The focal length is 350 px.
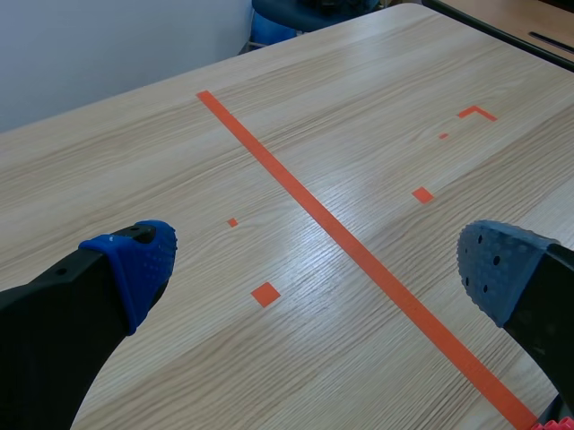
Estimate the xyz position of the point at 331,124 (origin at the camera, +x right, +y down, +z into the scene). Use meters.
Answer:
(0.056, -0.133, 0.479)

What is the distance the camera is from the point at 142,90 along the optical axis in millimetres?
514

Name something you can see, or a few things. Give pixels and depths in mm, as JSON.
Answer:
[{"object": "table", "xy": [296, 243], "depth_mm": 360}]

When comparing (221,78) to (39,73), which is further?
(39,73)

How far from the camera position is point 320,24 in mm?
1372

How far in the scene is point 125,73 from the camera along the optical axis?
103.1cm

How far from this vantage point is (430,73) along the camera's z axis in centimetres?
56.7

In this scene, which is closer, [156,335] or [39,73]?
[156,335]

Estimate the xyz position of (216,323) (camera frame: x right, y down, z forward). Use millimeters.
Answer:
(-64, 89, 307)

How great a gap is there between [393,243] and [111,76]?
971 mm

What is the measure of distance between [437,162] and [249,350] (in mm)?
319

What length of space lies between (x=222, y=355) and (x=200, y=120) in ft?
1.040

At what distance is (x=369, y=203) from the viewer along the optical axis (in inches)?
15.54

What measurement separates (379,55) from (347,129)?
0.218 m

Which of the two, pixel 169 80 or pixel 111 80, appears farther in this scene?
pixel 111 80

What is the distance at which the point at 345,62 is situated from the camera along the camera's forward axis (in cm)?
58.0

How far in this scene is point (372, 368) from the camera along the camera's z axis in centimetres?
28.7

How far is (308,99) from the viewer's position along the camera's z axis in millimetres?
513
